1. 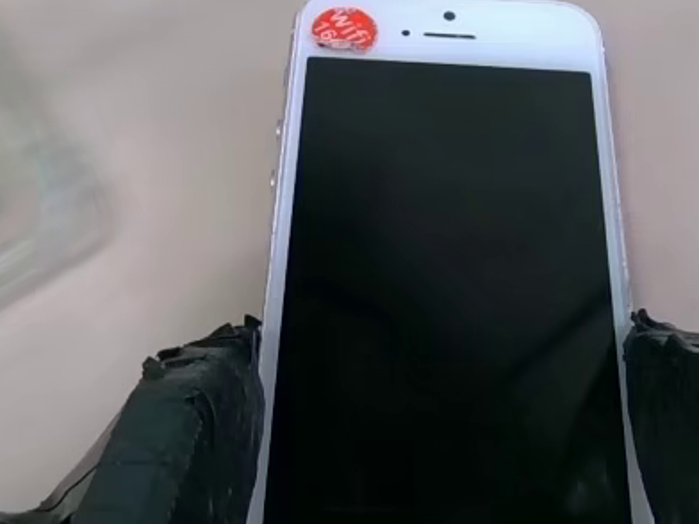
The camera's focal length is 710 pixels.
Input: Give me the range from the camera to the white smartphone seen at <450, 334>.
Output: 10.1 centimeters
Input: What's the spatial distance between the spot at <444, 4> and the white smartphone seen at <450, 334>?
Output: 6.3 centimeters
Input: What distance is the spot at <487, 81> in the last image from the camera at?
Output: 12.3 centimeters
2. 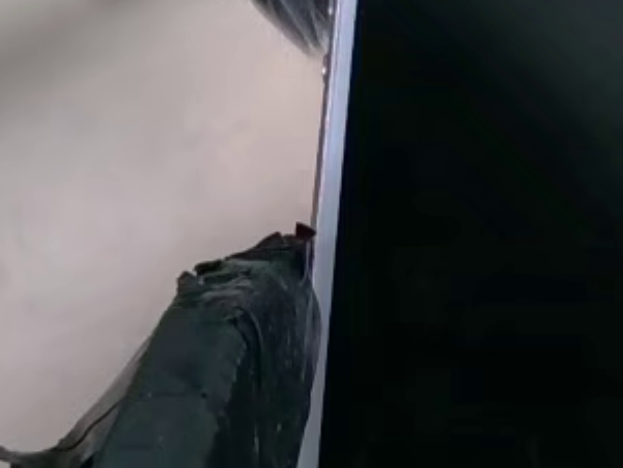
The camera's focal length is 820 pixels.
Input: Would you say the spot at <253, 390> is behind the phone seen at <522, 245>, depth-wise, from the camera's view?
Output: No
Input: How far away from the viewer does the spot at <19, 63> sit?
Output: 21.7 centimeters
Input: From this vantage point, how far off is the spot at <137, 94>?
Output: 20.8 centimeters
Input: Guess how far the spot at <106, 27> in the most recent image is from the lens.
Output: 21.6 centimeters
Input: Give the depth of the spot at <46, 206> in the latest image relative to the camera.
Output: 20.2 centimeters
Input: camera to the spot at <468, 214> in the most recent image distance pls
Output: 9.9 centimeters
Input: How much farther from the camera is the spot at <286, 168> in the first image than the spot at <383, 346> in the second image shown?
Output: 2.0 centimeters
